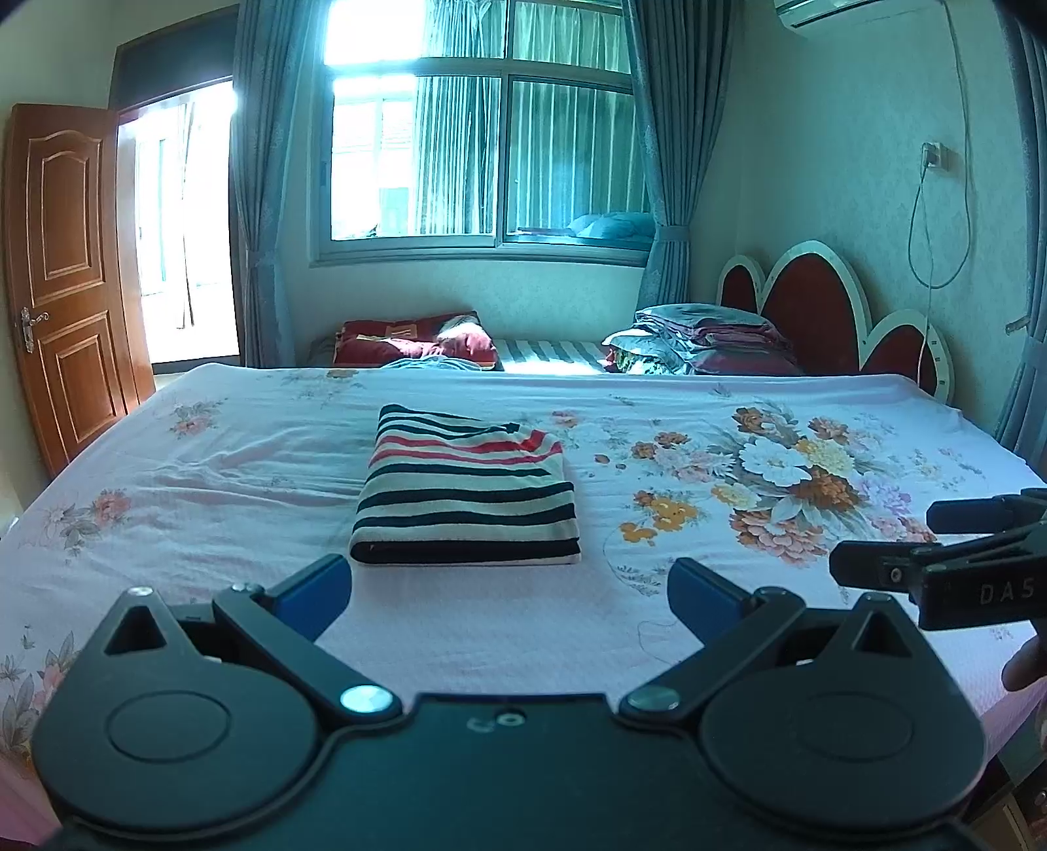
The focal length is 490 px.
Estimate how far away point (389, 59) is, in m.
1.746
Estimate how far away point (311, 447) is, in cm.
65.0
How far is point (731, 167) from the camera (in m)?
2.035
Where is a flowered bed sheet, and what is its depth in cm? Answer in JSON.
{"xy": [237, 474], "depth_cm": 56.4}
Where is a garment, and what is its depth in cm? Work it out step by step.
Position in the image: (452, 489)
Edges: (364, 484), (573, 488)
Size in pixels = sqrt((573 - 364)**2 + (488 - 484)**2) = 209 px
Real size ~ 22.3 cm
Distance = focal length * real size / size in pixels = 490 * 22.3 / 209 = 52.3 cm
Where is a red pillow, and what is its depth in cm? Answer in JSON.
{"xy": [456, 335], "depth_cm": 191.7}
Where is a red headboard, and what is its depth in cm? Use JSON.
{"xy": [812, 296], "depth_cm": 161.8}
